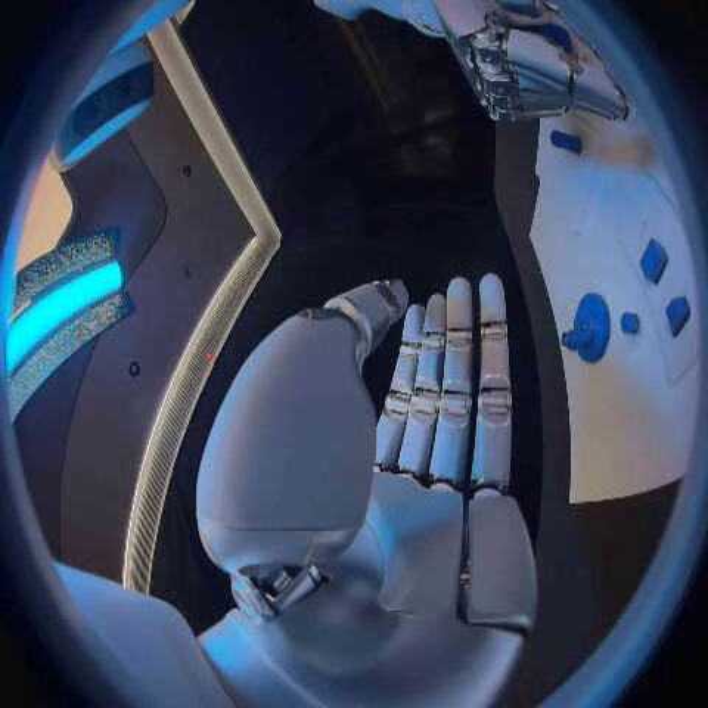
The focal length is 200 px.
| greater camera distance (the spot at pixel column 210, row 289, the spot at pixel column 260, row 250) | the spot at pixel column 260, row 250 |
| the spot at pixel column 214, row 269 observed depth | 1.25 m |
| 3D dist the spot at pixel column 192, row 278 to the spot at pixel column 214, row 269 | 0.18 m |
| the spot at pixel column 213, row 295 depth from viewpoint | 1.28 m |
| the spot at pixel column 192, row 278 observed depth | 1.13 m |
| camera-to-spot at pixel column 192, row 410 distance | 1.25 m |
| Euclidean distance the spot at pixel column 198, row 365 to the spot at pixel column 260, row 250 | 0.91 m |
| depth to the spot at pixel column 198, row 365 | 1.25 m |
